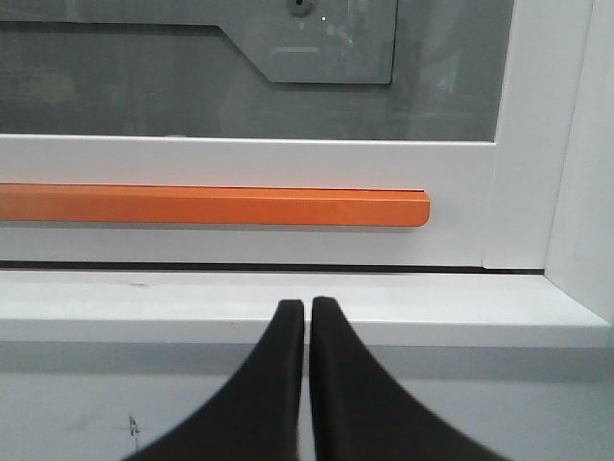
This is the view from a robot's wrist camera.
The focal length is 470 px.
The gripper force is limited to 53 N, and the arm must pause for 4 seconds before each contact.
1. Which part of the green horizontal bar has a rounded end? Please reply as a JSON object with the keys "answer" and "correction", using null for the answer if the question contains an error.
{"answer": null, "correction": "The horizontal bar is orange, not green."}
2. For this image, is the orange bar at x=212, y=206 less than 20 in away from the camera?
yes
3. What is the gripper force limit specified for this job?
The gripper force is limited to 53 N.
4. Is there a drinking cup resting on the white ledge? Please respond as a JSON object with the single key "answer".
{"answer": "no"}
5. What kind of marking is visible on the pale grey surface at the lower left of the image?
A small dark scuff or scratch
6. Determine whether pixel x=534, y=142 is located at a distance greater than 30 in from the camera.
no
